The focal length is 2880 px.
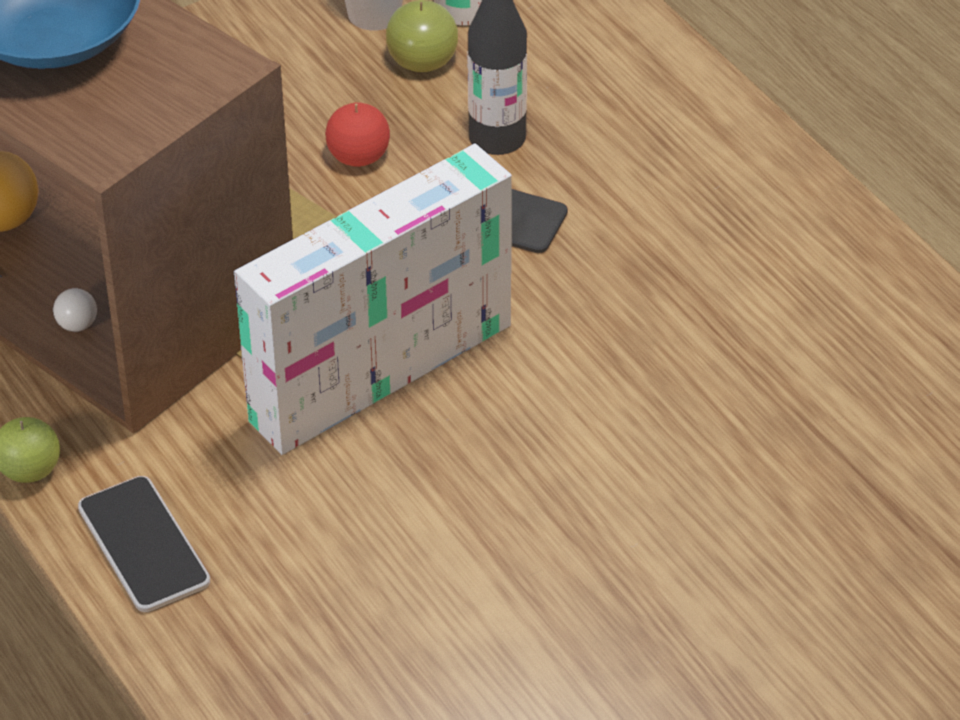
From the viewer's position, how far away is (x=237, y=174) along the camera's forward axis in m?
2.622

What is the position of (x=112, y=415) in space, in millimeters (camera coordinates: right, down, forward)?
(-346, 52, 2708)

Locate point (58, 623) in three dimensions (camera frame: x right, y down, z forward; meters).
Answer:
(-0.488, 0.305, 3.330)

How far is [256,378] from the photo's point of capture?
8.679 feet

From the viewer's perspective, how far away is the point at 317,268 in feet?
8.429

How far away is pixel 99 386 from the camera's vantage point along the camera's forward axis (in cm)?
272.8

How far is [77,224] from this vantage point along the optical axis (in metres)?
2.882

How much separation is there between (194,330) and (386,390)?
0.191m

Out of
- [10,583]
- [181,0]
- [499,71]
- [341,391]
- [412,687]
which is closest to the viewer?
[412,687]

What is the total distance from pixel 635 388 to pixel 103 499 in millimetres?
514

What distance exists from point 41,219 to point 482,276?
477 mm

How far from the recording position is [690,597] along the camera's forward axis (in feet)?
8.413

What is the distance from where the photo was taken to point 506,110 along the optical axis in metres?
2.924

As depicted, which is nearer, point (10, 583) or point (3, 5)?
point (3, 5)

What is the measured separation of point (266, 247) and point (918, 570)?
0.678 m

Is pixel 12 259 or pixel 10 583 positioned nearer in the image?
pixel 12 259

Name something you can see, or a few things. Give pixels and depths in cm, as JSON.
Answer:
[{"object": "box", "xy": [375, 297], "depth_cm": 263.1}, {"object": "phone", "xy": [144, 543], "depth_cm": 260.0}]

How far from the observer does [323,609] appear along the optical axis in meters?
2.557
